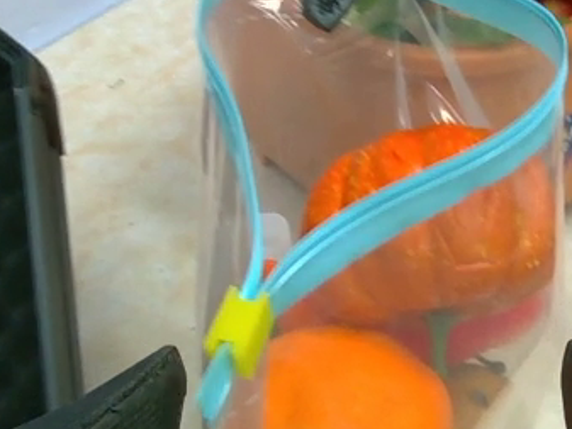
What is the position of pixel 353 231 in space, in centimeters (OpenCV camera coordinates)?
(1.5, 0.4, 15.7)

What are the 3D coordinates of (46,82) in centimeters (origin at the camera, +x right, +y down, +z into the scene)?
(-10.7, -5.9, 35.2)

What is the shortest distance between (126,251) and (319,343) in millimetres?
326

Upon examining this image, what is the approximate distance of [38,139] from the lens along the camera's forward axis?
33.4 centimetres

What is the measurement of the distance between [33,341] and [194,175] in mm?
245

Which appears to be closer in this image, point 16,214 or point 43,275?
point 43,275

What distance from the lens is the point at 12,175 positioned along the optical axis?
0.339 metres

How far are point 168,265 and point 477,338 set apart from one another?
0.303 meters

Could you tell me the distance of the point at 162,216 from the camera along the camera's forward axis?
524 mm

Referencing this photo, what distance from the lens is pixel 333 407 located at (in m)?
0.181

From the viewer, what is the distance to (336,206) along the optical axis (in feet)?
0.723

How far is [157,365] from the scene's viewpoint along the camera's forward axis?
0.132 m

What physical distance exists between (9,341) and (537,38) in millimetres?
250

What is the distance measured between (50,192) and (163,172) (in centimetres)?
22.9

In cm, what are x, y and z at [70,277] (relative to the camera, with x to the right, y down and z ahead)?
(-9.6, 2.9, 34.3)

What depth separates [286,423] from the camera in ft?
0.581

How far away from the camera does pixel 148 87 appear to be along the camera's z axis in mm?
657

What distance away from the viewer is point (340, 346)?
7.63 inches

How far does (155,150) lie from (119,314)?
0.168m
